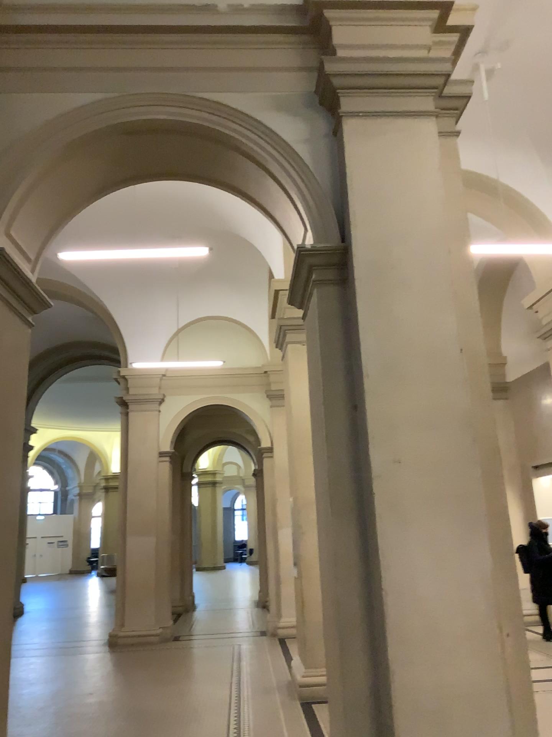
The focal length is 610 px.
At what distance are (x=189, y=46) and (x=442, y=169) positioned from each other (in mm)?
1696

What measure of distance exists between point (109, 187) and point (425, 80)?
210 cm

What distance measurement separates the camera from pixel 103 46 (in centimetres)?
363

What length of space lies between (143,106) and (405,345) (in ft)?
6.79

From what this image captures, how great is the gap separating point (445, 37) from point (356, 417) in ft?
7.85

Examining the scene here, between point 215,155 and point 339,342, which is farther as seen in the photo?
point 215,155

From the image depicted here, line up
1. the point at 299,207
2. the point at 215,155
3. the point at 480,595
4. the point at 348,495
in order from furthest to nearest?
the point at 215,155 > the point at 299,207 > the point at 348,495 > the point at 480,595

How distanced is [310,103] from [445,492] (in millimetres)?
2384

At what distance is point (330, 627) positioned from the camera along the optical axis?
10.0ft

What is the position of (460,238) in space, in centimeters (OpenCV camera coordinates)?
(104, -68, 342)

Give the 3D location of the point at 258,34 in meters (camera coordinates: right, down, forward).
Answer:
(-0.10, -1.98, 3.72)

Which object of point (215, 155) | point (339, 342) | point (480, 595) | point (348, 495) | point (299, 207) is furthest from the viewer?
point (215, 155)

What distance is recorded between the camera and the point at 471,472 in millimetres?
2928

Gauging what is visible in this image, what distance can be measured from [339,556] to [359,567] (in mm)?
137

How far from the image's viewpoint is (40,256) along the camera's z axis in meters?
3.97

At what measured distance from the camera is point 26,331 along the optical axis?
376 centimetres

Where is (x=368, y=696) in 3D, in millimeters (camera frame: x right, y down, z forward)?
(433, 1558, 2840)

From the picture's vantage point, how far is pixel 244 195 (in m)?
4.05

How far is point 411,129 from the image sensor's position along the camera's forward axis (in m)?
3.42

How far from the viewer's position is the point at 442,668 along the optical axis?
269 centimetres

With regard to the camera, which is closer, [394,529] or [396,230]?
[394,529]

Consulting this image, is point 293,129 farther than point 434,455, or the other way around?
point 293,129

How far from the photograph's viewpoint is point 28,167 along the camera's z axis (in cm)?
346
